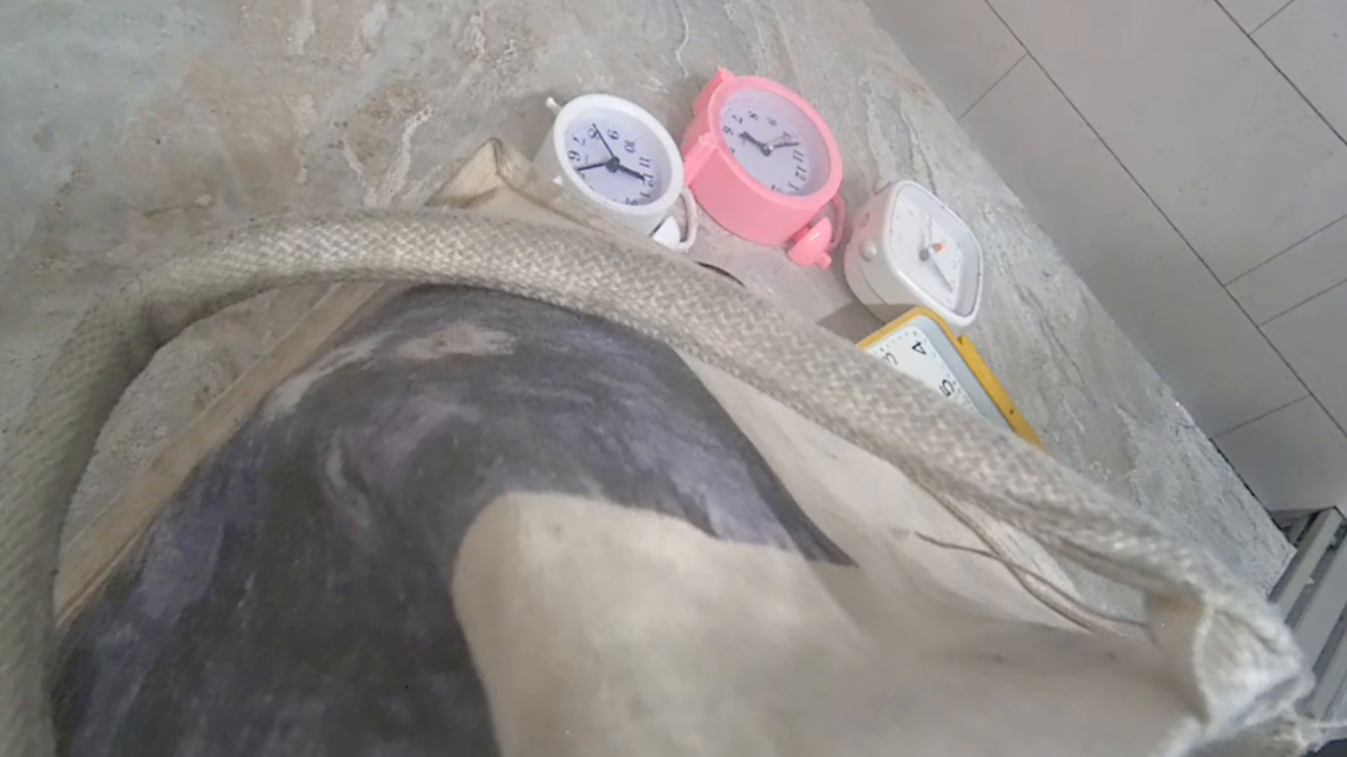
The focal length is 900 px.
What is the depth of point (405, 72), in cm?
54.8
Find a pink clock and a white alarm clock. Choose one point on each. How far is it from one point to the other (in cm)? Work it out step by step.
Pink clock: pixel (757, 143), depth ≈ 60.1 cm
White alarm clock: pixel (908, 256), depth ≈ 59.6 cm
Gap across the image ≈ 12.2 cm
Depth gap = 60.1 - 59.6 = 0.5 cm
Distance = √(gap across the image² + depth gap²) = √(12.2² + 0.5²) = 12.2 cm
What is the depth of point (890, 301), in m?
0.603
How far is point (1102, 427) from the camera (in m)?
0.644
